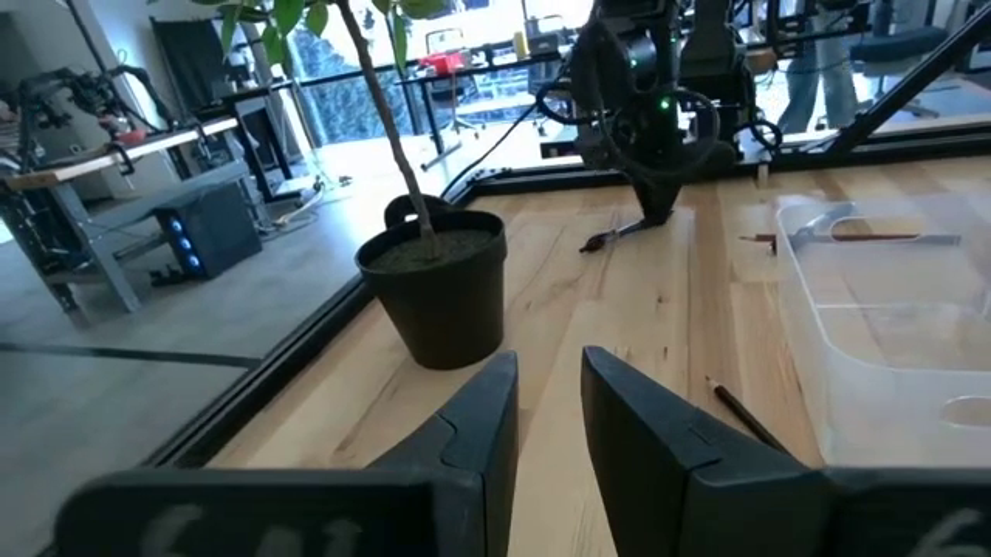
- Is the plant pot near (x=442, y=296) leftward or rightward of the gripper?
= left
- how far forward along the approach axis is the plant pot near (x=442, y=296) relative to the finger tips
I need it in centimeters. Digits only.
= 24.2
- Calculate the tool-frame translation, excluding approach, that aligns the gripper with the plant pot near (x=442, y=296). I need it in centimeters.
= left: 5.3; down: 7.8
